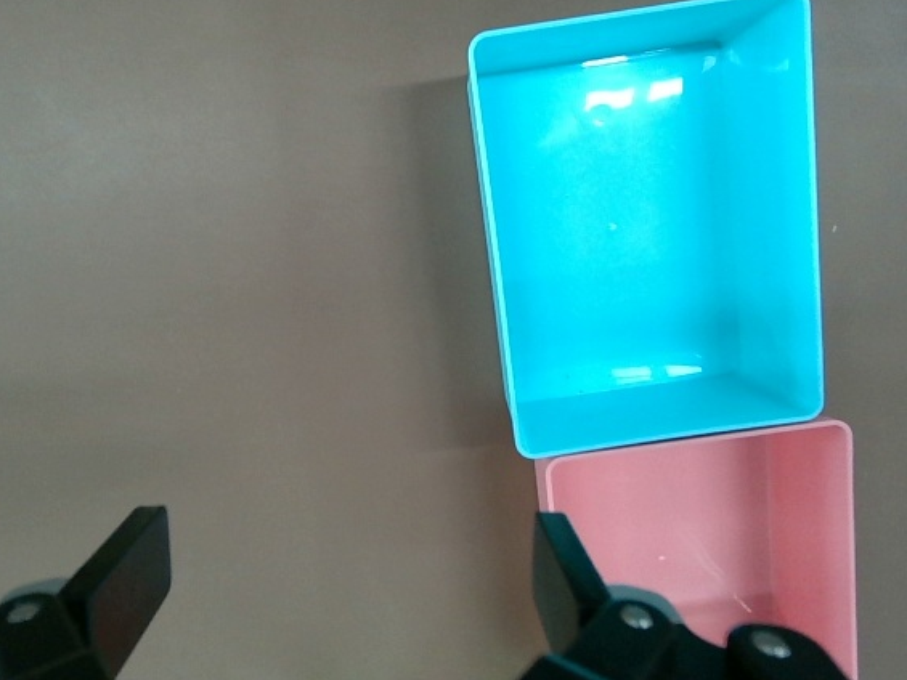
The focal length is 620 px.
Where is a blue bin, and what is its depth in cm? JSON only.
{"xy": [644, 137], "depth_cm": 54.3}
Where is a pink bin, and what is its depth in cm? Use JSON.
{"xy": [731, 525], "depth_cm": 59.7}
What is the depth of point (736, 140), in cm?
52.7
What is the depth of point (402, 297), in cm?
56.7
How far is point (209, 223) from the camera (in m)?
0.557
